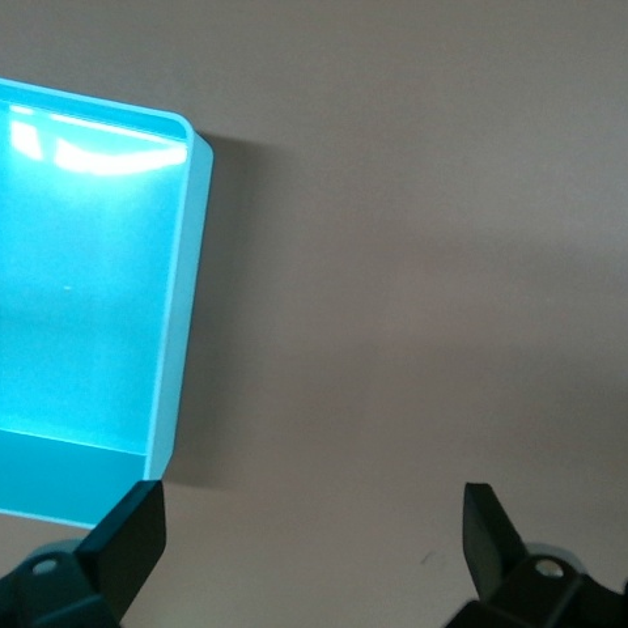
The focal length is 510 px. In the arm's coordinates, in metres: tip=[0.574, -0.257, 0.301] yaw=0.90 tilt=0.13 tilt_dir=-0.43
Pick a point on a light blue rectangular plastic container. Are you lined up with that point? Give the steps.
Light blue rectangular plastic container: at (63, 199)
Where the gripper would land: (323, 315)
Gap right in the image ≈ -0.222 m
Gap up in the image ≈ 0.110 m
Image right, in the arm's axes = (cos(yaw), sin(yaw)) = (cos(0.90), sin(0.90)) = (0.622, 0.783)
Image up, in the arm's axes = (-sin(yaw), cos(yaw)) = (-0.783, 0.622)
Move = gap right * image right + gap up * image up = -0.222 * (0.622, 0.783) + 0.110 * (-0.783, 0.622) = (-0.224, -0.105) m
Target = tip + move = (0.574, -0.257) + (-0.224, -0.105) = (0.350, -0.362) m
Length of the move = sqrt((-0.224)^2 + (-0.105)^2) = 0.247 m
Lined up (within 0.02 m)? 0.247 >= 0.02, so no
